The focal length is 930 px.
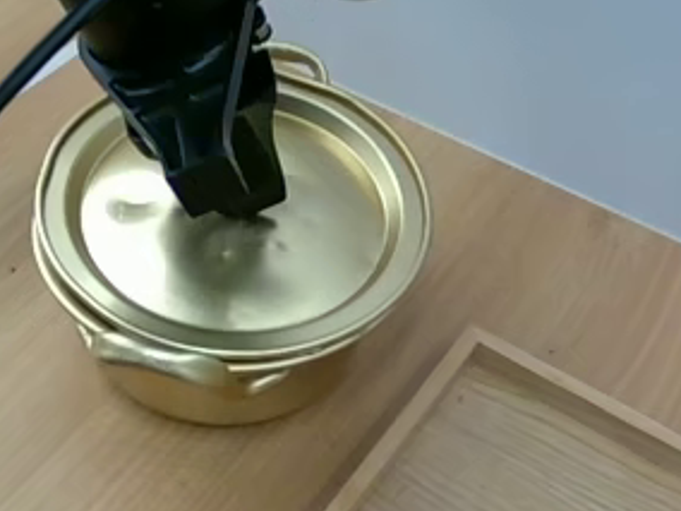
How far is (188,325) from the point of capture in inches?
14.00

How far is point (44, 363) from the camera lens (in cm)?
42.3

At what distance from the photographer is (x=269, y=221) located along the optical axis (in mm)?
399

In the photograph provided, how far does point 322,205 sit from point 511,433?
0.131 metres

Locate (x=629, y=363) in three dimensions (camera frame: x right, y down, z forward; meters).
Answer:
(0.140, 0.054, 0.467)

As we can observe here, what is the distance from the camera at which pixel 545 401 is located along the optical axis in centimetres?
43.0

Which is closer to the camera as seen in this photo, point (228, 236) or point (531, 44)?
point (228, 236)

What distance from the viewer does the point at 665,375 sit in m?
0.464

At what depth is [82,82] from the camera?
0.576m

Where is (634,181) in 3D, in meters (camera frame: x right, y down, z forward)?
(0.158, -0.038, 0.529)

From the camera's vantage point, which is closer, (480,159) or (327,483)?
(327,483)

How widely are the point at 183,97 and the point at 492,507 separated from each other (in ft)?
0.684

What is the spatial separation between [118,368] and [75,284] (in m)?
0.049

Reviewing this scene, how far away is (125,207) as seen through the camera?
1.297 feet

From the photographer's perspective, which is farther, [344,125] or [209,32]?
[344,125]

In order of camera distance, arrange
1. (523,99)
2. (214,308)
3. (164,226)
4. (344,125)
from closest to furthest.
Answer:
(214,308), (164,226), (344,125), (523,99)

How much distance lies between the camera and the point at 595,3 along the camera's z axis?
1.594 feet

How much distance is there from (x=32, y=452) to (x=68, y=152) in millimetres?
135

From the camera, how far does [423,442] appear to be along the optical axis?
408 mm

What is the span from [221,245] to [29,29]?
30.7 centimetres

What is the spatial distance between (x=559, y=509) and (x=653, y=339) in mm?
126

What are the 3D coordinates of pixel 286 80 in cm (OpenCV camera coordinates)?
(-2.7, -8.2, 45.4)

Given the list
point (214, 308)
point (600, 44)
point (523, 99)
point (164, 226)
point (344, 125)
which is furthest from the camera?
point (523, 99)
